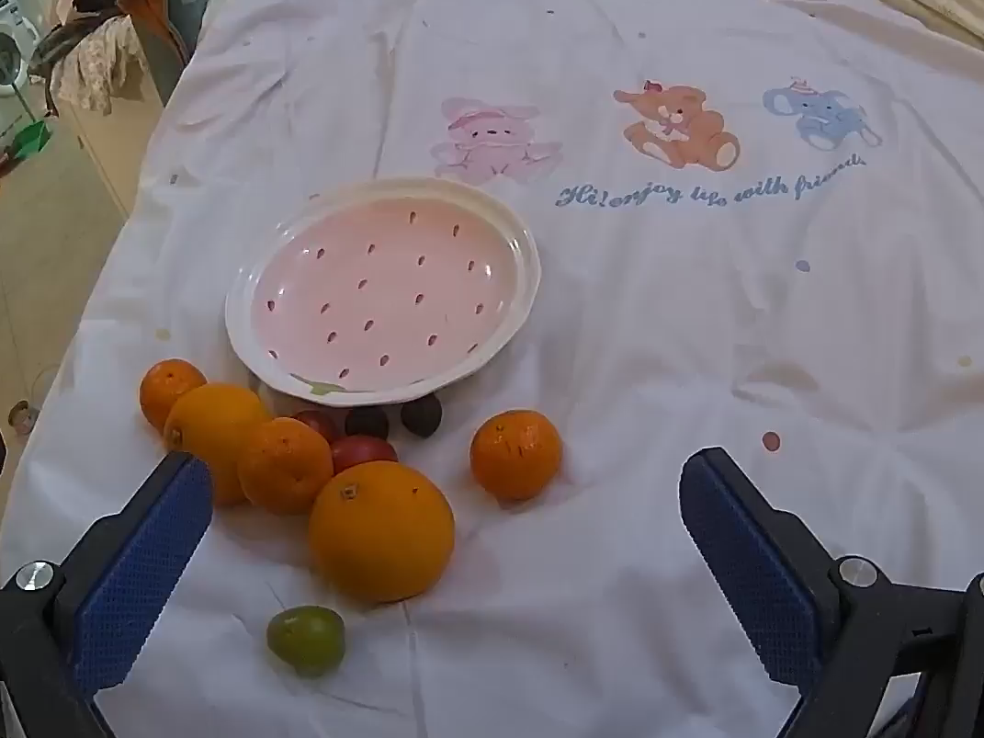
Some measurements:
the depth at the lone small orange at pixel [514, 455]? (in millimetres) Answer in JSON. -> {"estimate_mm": 247}
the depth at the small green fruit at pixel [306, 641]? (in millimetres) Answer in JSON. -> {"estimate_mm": 189}
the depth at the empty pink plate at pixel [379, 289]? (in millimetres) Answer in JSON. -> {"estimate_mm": 379}
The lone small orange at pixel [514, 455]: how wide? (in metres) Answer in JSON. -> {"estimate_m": 0.045}
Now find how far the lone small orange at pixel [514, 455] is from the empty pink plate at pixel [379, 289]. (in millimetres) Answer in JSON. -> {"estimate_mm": 170}
